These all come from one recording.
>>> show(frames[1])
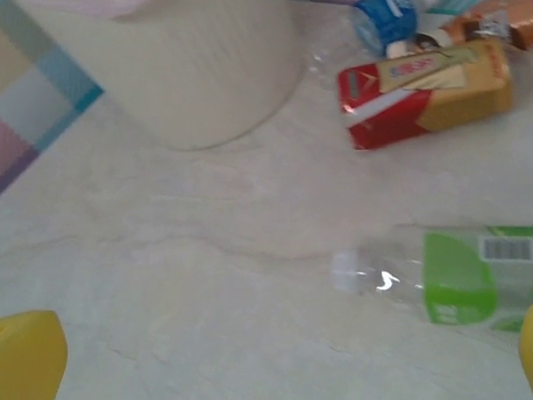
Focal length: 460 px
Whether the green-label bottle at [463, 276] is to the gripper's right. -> Yes.
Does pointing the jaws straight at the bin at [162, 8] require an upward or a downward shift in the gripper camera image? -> up
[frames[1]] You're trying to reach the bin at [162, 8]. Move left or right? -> left
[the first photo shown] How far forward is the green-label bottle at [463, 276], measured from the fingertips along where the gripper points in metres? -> 0.145
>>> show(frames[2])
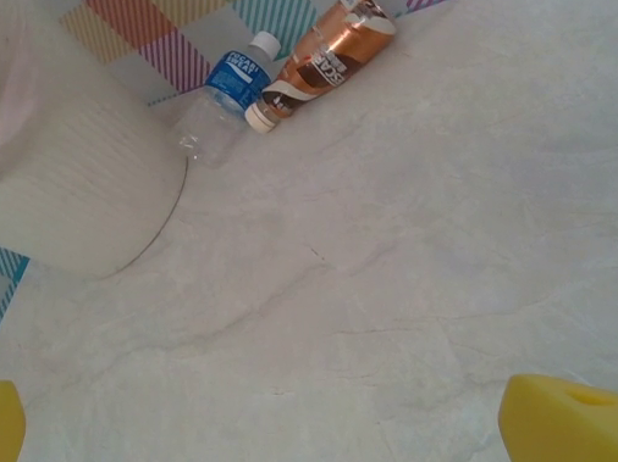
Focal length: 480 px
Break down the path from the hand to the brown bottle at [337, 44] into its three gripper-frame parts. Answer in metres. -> 0.074 right, then 0.026 up, then 0.395 forward
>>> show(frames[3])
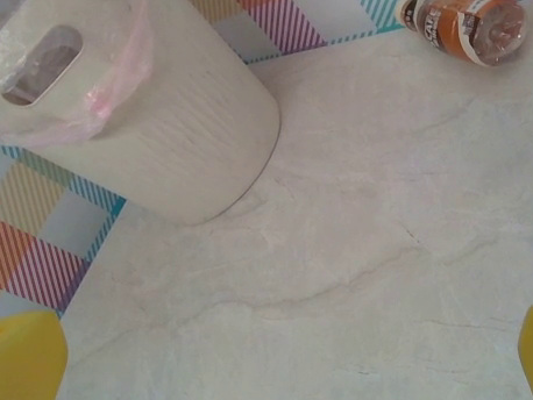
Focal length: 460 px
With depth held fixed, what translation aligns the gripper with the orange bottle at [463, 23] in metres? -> 0.151 right, then 0.005 up
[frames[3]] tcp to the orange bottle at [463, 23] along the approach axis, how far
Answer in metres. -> 0.332
